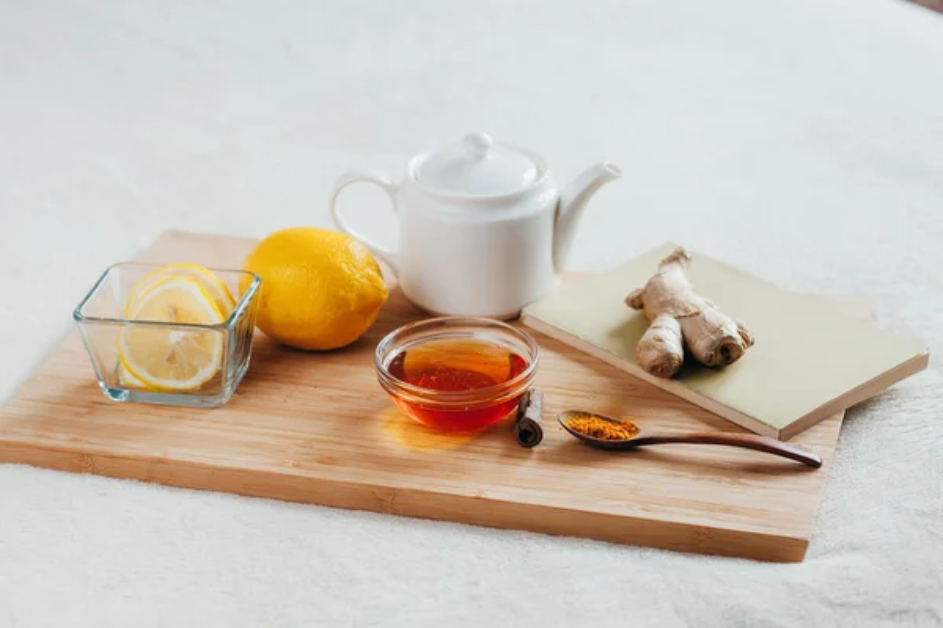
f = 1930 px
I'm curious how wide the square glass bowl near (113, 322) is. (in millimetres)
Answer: I'd say 90 millimetres.
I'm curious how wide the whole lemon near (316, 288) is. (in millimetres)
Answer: I'd say 66 millimetres.
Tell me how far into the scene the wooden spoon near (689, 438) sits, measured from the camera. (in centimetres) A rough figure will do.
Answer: The camera is 96 centimetres from the wooden spoon near (689, 438).
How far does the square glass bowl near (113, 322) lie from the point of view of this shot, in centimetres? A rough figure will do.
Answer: It's about 99 centimetres away.
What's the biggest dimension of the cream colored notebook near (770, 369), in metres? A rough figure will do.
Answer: I'd guess 0.21 metres.
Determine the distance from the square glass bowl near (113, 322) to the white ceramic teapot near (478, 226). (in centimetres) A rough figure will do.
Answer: Just about 21 centimetres.
